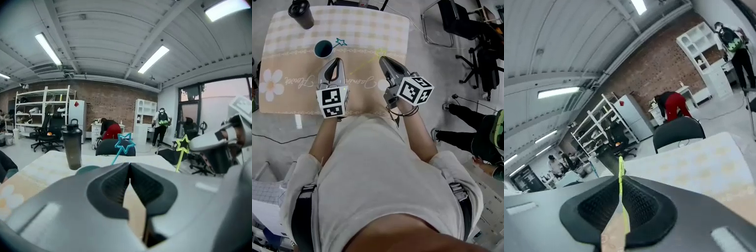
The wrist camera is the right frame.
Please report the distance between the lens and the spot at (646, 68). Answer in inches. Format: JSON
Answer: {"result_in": 103}
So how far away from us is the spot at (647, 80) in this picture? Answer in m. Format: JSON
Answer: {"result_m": 2.77}
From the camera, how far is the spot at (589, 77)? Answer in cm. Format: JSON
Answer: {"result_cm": 260}
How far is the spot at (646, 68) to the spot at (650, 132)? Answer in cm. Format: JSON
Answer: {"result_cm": 196}
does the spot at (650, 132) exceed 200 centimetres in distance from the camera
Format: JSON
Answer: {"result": true}
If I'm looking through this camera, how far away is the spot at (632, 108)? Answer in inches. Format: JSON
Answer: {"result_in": 106}
